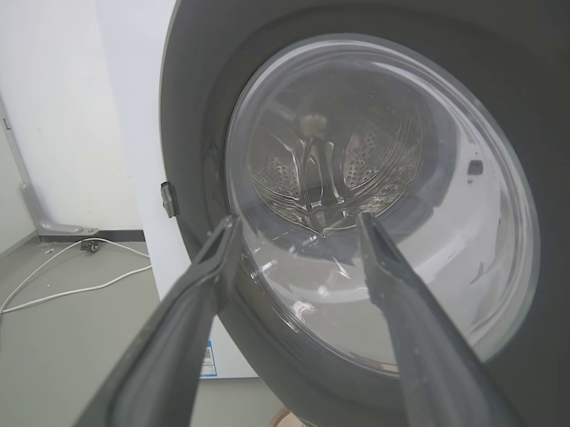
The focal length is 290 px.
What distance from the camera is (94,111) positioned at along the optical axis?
931 millimetres

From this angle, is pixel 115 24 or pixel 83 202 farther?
pixel 83 202

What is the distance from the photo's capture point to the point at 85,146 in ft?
3.23

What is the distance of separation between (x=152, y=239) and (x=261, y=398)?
15.76 inches

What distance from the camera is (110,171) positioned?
1.03 meters

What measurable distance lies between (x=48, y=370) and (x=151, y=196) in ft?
1.90

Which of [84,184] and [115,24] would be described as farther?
[84,184]

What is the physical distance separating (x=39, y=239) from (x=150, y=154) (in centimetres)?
105.9

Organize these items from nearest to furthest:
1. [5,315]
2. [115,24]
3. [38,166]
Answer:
[115,24] → [5,315] → [38,166]

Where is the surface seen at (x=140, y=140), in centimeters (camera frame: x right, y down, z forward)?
(-19.1, -9.7, 39.6)

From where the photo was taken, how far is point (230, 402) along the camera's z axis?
60.6 cm

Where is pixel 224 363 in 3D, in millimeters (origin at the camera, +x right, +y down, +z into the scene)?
(-121, 302, 600)

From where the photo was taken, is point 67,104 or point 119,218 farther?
point 119,218

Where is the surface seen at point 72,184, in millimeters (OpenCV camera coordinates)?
(-737, -103, 1048)

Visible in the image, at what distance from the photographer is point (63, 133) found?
963 mm

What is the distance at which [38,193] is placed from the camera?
1.06 m

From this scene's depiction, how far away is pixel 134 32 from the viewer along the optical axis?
34.0 cm

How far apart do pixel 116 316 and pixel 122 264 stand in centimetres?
25.5

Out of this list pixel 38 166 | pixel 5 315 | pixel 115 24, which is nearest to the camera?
pixel 115 24

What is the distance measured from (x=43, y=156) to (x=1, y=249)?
0.33 metres

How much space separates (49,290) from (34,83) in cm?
63.5

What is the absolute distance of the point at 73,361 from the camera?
0.71m

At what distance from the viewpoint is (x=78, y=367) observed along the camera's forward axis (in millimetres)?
695
